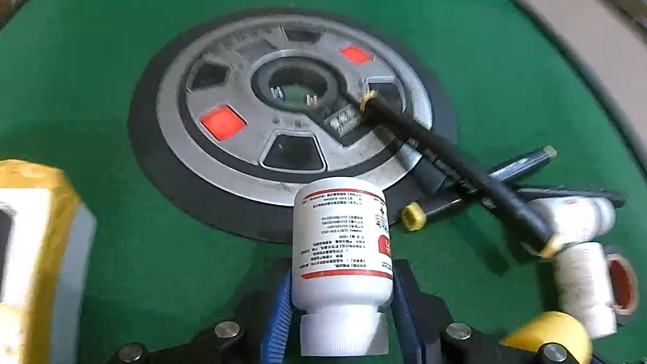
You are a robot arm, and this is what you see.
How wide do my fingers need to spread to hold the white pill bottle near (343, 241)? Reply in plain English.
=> About 0.037 m across.
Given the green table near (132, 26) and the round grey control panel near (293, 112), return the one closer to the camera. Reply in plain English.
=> That would be the round grey control panel.
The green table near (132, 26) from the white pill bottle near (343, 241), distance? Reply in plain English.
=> That's roughly 0.289 m.
